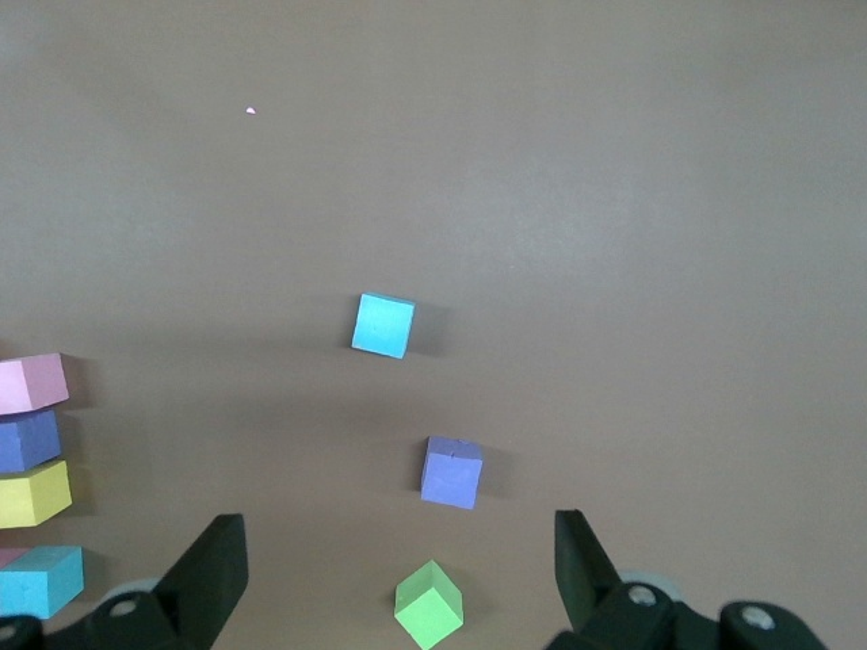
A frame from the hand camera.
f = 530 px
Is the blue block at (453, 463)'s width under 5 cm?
No

